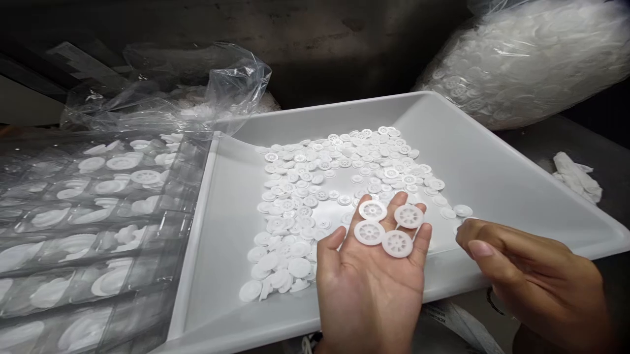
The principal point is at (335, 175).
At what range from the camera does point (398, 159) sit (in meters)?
0.353

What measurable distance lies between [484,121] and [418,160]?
6.90 inches

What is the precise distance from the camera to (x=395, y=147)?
0.373m

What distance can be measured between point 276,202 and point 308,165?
0.392ft

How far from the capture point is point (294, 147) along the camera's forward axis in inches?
14.83

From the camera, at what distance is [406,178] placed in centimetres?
31.6

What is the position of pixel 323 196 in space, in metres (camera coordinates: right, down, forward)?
(-0.022, 0.052, 0.301)

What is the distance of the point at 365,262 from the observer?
5.26 inches

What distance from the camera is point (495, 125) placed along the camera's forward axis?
345 millimetres

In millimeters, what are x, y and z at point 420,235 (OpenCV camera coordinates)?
(79, 73, 146)

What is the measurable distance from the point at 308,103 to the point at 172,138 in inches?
16.09

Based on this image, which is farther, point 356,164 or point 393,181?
point 356,164

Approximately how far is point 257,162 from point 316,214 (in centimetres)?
19.0

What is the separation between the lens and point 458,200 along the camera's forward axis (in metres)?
0.282

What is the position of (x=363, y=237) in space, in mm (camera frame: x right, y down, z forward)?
(26, 75, 145)

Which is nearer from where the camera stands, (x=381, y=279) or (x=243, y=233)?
(x=381, y=279)

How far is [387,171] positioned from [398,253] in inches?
8.75

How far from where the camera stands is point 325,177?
0.330 meters

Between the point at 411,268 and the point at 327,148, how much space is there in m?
0.319

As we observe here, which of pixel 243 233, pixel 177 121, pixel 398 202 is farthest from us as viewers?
pixel 177 121

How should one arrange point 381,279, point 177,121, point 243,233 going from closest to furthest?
point 381,279 → point 243,233 → point 177,121

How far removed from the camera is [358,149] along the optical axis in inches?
14.37

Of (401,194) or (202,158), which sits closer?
(401,194)
